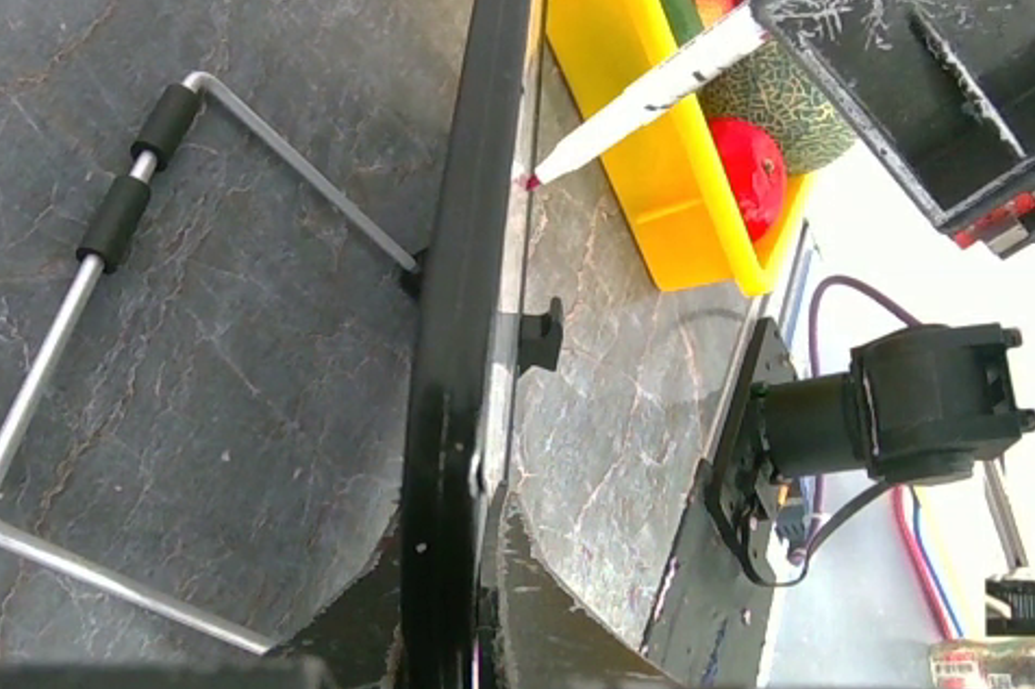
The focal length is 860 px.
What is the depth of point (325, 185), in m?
0.29
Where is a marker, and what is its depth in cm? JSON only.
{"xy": [720, 42], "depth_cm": 19.9}
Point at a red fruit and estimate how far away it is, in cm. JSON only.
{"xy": [749, 155], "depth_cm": 45.4}
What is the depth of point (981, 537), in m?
1.10
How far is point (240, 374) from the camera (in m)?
0.25
